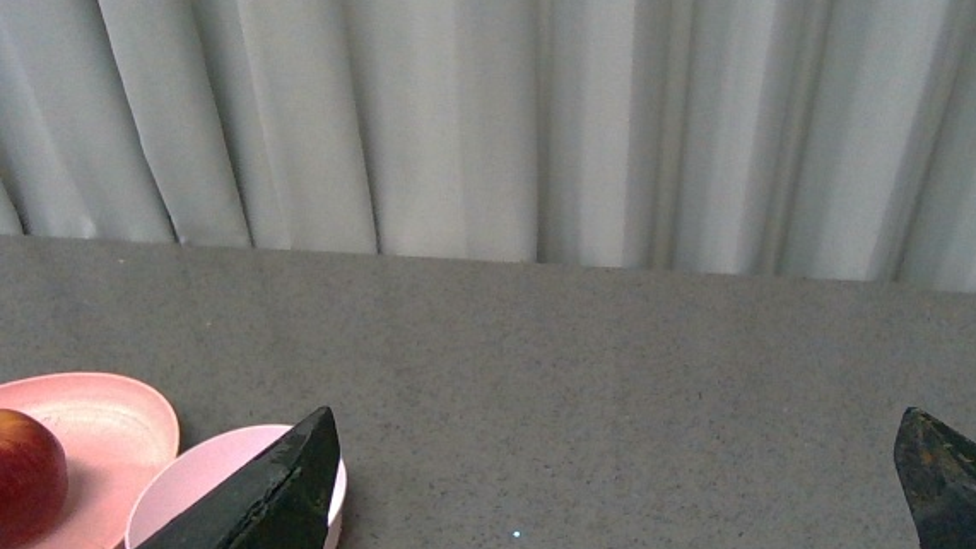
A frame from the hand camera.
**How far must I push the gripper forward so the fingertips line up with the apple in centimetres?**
21.8

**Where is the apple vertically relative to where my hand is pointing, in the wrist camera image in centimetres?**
down 22.9

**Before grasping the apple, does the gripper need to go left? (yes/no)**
yes

